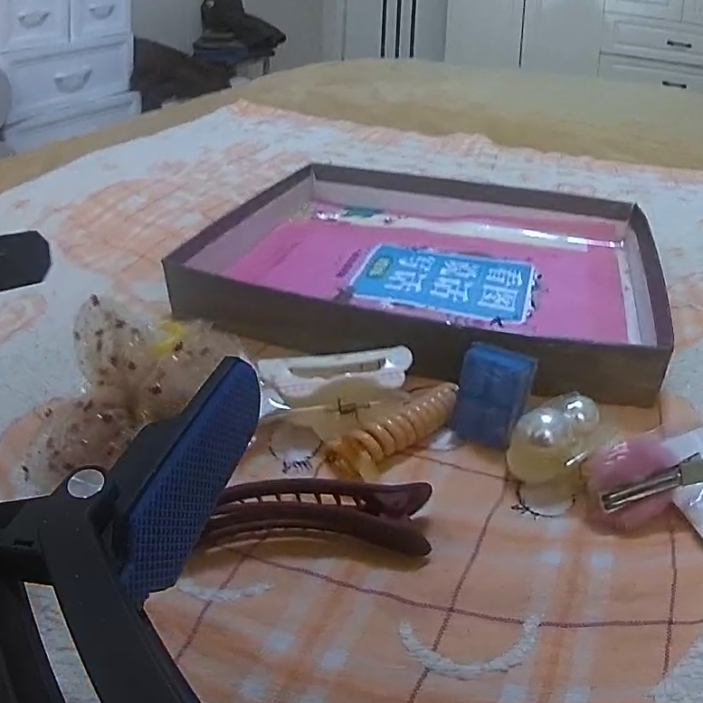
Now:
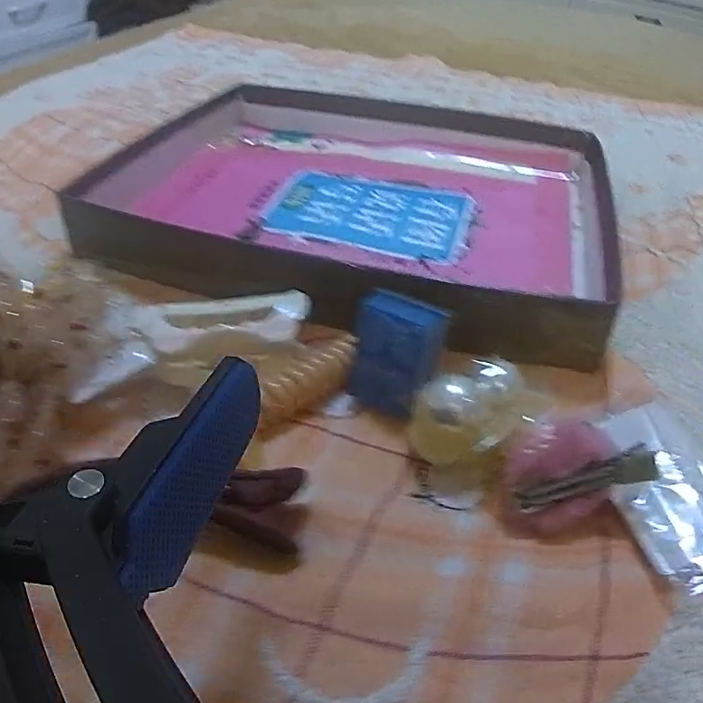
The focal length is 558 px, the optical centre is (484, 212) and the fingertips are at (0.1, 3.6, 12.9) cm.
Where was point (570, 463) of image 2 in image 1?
[642, 470]
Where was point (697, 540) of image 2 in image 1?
out of view
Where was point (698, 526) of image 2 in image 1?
out of view
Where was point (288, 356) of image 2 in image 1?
[399, 399]
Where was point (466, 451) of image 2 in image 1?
[558, 468]
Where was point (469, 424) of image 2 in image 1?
[558, 447]
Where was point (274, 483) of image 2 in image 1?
[408, 495]
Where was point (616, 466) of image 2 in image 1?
[678, 471]
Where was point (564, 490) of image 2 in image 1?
[638, 492]
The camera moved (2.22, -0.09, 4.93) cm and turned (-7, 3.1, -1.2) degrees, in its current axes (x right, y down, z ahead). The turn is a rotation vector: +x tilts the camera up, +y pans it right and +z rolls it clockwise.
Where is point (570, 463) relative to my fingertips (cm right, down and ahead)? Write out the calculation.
Same point in image 1: (642, 470)
Lens distortion: too large to triangulate
Depth by eye ≈ 15.9 cm
Right of the camera ≈ 2.7 cm
Down from the camera ≈ 7.8 cm
Offset = (right, down, depth) - fingertips = (2.7, 7.8, 15.9) - (0.1, 3.6, 12.9) = (2.6, 4.2, 3.0) cm
Between the fingers? no
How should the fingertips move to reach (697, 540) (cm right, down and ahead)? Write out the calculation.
Same point in image 1: out of view, so can't triangulate
Depth by eye ≈ 14.9 cm
Right of the camera ≈ 6.9 cm
Down from the camera ≈ 10.7 cm
Offset = (right, down, depth) - fingertips = (6.9, 10.7, 14.9) - (0.1, 3.6, 12.9) = (6.8, 7.1, 2.0) cm
Between the fingers? no
